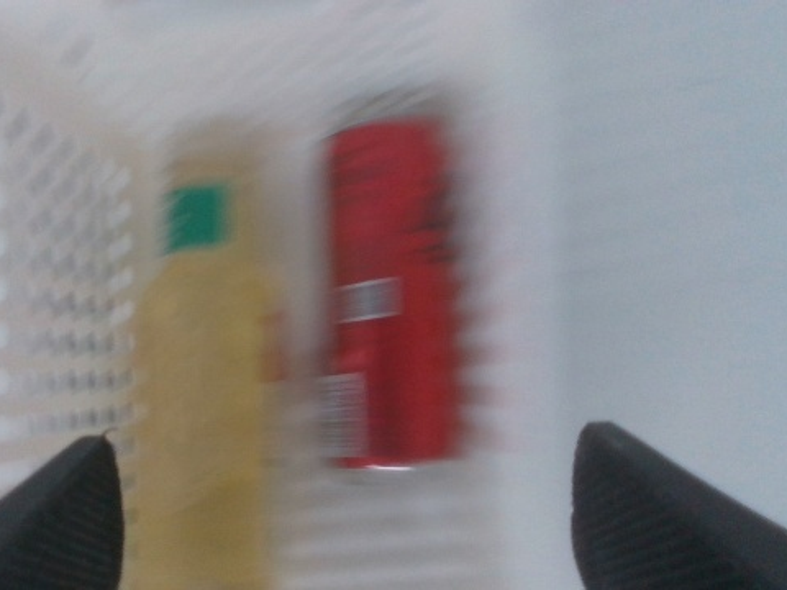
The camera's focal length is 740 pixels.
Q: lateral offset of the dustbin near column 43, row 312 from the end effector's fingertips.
11.3 cm left
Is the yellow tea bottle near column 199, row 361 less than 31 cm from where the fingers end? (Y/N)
Y
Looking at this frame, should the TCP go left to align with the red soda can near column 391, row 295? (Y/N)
N
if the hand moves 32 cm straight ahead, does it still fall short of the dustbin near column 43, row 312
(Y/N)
N
